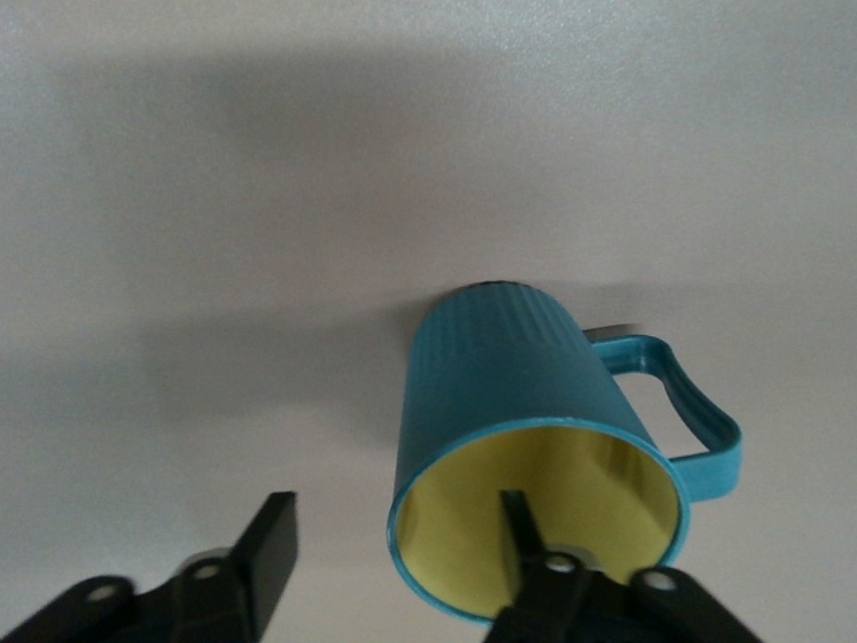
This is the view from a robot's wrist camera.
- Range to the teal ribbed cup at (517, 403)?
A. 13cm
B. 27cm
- A
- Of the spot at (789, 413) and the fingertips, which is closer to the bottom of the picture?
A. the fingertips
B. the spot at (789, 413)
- A
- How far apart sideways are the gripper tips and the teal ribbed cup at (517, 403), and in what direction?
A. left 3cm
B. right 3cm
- B
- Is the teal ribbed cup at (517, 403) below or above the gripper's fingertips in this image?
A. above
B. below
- A
